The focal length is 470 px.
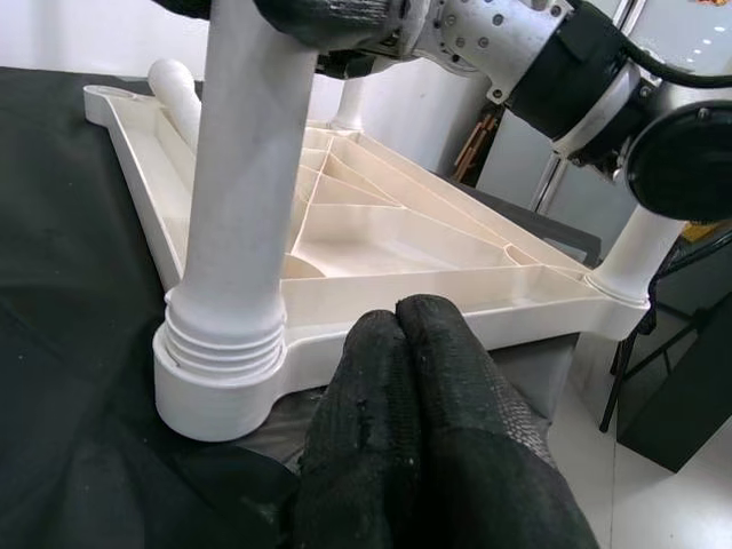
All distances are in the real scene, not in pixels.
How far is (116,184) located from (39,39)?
38.2cm

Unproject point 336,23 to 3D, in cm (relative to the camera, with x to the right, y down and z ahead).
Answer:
(-0.9, -7.0, 12.8)

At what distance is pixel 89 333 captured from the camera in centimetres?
22.4

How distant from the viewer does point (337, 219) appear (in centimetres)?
35.8

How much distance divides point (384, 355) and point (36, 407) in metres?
0.176

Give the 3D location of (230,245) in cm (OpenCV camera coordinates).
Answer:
(-4.9, -1.1, 16.6)

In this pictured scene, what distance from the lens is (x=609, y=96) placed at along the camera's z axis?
220mm

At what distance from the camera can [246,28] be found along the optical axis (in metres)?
0.135

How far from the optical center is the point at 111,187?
0.364m

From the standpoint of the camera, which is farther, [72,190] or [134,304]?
[72,190]

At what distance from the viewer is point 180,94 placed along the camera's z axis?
0.461 m

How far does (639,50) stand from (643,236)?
153 mm

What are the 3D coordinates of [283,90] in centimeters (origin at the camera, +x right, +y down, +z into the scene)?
(-2.7, -5.9, 14.6)

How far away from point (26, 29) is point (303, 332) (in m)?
0.604

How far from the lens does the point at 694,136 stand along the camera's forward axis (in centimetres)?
20.8

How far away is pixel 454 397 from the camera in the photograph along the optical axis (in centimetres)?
6.4

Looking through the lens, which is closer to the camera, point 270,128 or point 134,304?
point 270,128

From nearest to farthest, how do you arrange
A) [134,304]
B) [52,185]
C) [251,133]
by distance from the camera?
1. [251,133]
2. [134,304]
3. [52,185]

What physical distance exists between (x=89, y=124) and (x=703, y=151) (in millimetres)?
539

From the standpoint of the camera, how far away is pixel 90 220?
0.315 metres

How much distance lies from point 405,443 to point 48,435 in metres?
0.172

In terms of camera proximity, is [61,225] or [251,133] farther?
[61,225]

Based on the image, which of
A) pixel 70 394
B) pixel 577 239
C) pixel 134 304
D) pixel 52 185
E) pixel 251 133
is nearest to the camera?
pixel 251 133
